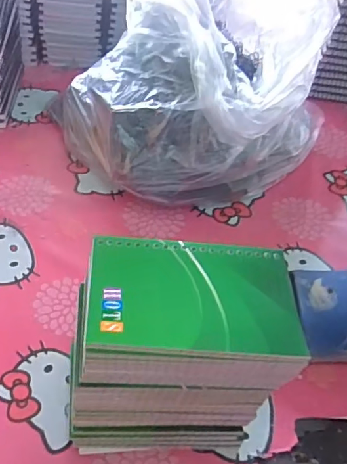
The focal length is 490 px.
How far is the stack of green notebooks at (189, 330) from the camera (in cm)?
36.4
